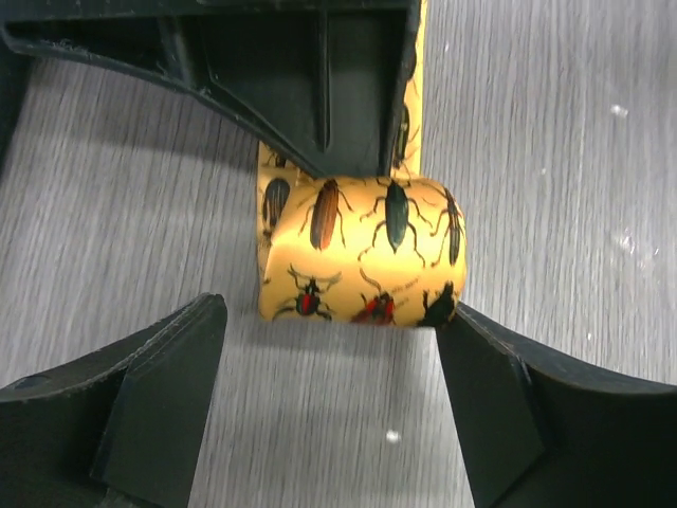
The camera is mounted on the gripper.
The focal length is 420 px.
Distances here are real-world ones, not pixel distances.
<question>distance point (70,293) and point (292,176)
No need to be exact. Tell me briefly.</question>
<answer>It comes to 0.09 metres.</answer>
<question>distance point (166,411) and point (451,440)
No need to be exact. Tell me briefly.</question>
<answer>It comes to 0.11 metres.</answer>
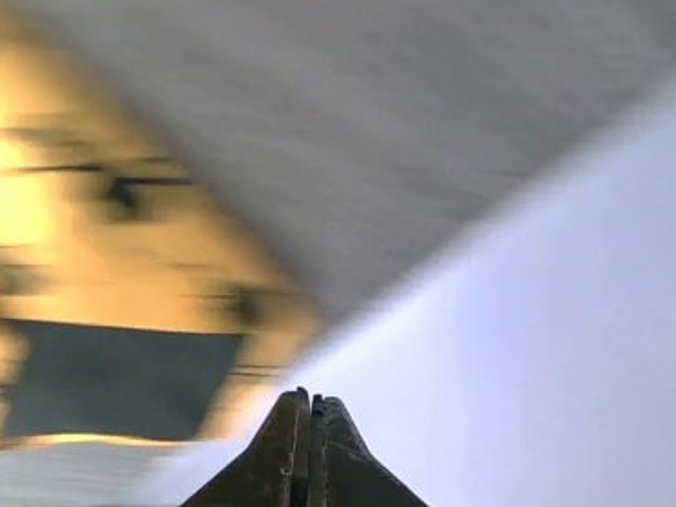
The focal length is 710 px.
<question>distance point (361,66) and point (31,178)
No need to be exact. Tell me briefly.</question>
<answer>It comes to 0.05 metres.</answer>
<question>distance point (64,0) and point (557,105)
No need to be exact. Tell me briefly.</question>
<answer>It comes to 0.07 metres.</answer>
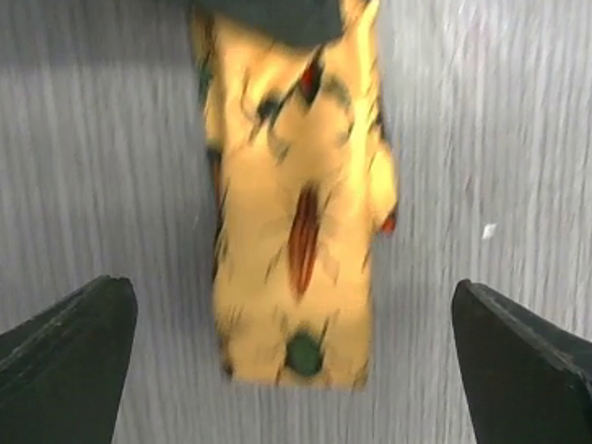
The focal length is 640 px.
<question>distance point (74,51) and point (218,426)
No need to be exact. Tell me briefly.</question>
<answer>It comes to 0.11 metres.</answer>
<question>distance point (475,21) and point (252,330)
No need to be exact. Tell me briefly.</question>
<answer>It comes to 0.09 metres.</answer>
